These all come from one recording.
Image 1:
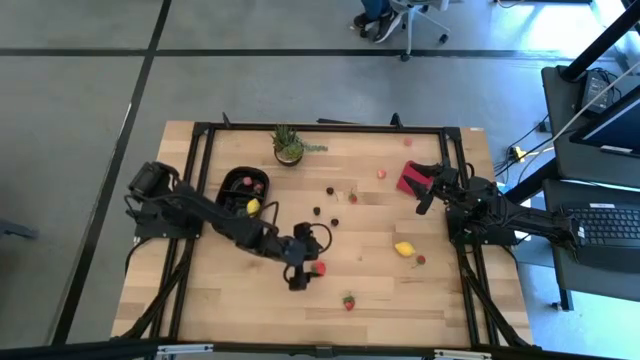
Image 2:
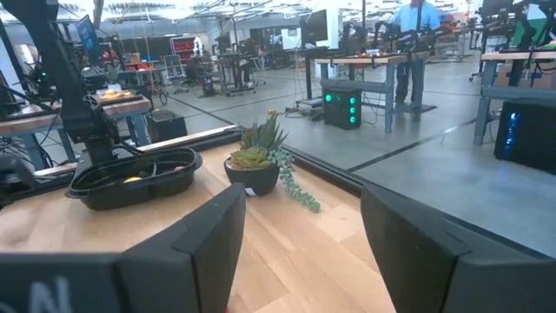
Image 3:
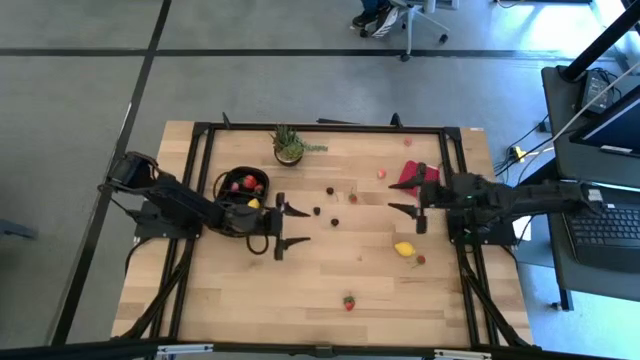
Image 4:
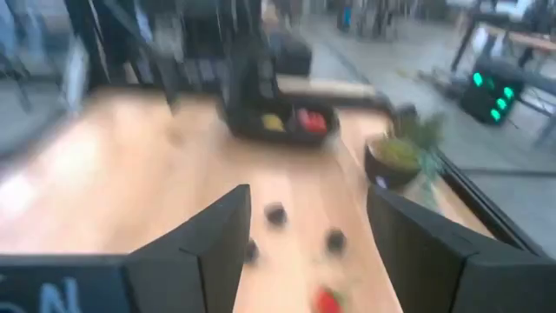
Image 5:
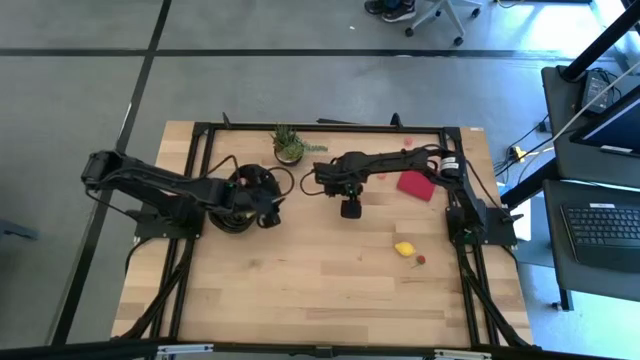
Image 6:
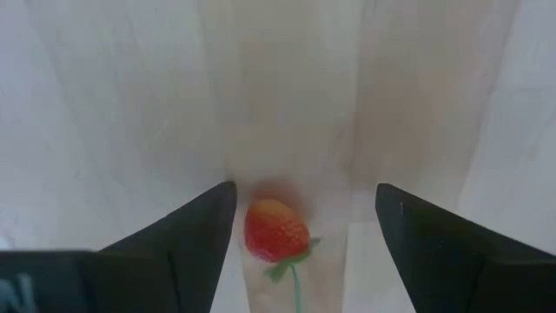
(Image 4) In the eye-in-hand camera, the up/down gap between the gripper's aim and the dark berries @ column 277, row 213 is 15.6 cm down.
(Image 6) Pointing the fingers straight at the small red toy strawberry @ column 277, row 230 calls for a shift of 1.1 cm to the left and 0.2 cm down.
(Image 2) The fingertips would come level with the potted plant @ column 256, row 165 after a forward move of 34.8 cm.
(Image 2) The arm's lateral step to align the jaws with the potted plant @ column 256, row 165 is 4.6 cm to the left.
